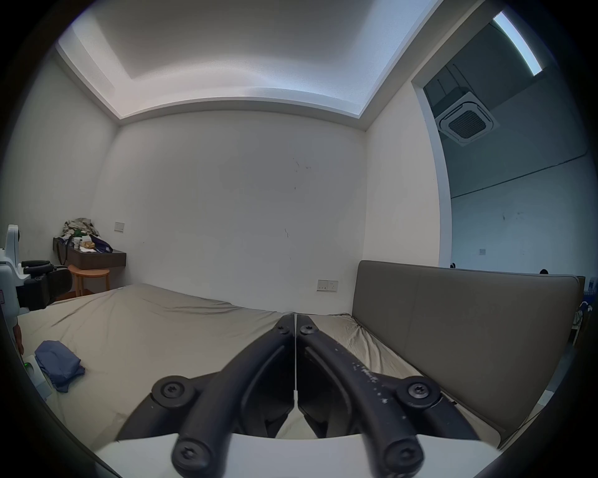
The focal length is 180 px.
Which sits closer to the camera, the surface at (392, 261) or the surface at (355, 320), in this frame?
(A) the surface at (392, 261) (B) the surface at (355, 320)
(A) the surface at (392, 261)
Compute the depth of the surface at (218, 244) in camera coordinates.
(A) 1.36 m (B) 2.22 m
(A) 1.36 m
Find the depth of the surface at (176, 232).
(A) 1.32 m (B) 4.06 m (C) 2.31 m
(A) 1.32 m
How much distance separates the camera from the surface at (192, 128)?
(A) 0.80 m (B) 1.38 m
(B) 1.38 m
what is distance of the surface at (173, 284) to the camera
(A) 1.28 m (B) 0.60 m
(A) 1.28 m
